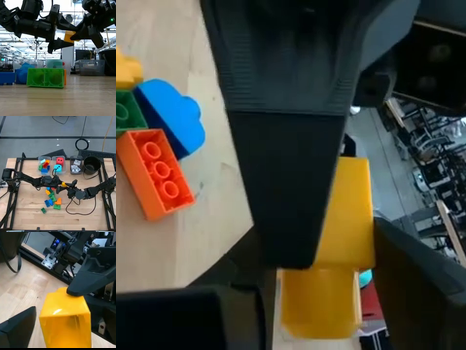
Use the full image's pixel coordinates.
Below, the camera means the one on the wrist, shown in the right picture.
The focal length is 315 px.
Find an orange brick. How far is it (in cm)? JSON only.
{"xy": [156, 173], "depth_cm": 22.2}
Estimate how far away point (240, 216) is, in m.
0.317
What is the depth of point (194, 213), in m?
0.267
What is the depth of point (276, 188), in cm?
6.8
